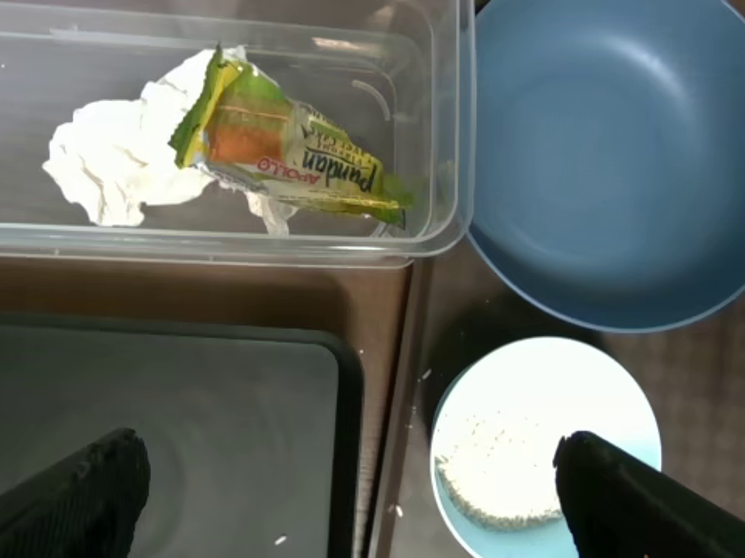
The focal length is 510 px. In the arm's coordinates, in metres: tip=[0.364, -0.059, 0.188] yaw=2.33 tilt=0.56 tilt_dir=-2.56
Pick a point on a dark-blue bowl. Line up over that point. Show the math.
Dark-blue bowl: at (638, 137)
Where the gripper would land: (312, 370)
Error right in the image ≈ 0.203 m
Error up in the image ≈ 0.147 m
Image right, in the arm's axes = (cos(yaw), sin(yaw)) = (cos(2.33), sin(2.33)) = (-0.688, 0.725)
Image up, in the arm's axes = (-sin(yaw), cos(yaw)) = (-0.725, -0.688)
Move = error right × image right + error up × image up = 0.203 × (-0.688, 0.725) + 0.147 × (-0.725, -0.688) = (-0.246, 0.046) m
Target = tip + move = (0.364, -0.059) + (-0.246, 0.046) = (0.118, -0.013) m
Distance to move = √((-0.246)² + 0.046²) = 0.250 m
Lined up before moving (within 0.02 m)? 0.250 ≥ 0.02, so no
